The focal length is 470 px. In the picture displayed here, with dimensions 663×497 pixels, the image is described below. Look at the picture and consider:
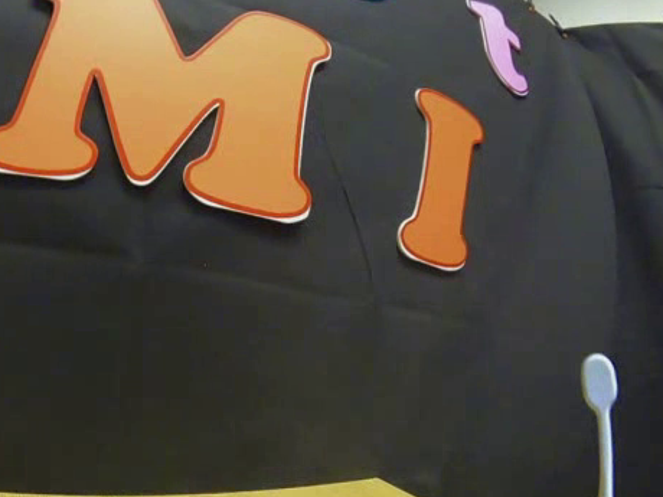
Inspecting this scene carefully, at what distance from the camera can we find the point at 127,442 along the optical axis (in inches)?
18.03

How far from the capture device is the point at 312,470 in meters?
0.607

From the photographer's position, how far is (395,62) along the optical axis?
70.3cm

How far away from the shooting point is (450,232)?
73.1 centimetres

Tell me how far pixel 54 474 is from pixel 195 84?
22.44 inches

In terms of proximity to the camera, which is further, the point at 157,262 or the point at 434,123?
the point at 434,123

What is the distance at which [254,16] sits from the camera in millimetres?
576

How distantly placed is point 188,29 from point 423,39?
1.380 feet

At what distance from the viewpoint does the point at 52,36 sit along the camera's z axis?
0.424 metres

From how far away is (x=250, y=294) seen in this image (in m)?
0.549

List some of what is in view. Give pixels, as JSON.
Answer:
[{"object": "toothbrush", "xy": [601, 383]}]

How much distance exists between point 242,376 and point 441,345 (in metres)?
0.343

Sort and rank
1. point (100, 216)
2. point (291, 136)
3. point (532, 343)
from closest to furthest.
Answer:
point (100, 216), point (291, 136), point (532, 343)

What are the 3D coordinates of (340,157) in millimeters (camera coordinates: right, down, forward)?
(19, -140, 629)

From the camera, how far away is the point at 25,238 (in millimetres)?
401

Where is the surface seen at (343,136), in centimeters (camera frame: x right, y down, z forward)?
(2.6, -17.7, 63.5)

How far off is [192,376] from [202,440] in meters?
0.100

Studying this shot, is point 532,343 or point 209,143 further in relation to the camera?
point 532,343
